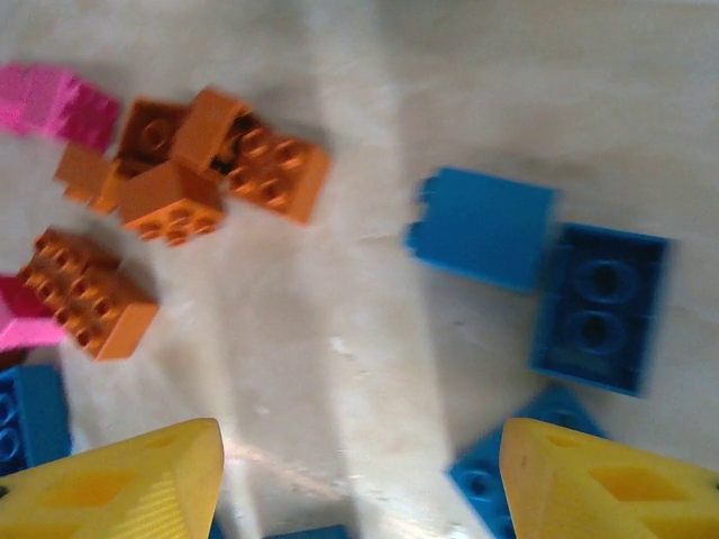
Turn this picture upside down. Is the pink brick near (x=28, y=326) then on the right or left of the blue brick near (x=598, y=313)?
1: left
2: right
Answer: 2: right
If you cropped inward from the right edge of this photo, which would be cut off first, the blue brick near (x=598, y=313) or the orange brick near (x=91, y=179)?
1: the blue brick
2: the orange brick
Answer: 1: the blue brick
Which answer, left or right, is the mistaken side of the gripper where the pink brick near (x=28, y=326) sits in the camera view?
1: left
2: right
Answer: 2: right
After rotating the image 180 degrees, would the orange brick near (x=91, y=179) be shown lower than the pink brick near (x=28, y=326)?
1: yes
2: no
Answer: 1: yes
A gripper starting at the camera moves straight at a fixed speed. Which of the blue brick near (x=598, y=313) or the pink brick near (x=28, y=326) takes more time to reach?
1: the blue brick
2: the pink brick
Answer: 2: the pink brick
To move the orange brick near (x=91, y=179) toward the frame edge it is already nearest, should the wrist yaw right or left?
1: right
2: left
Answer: 1: right
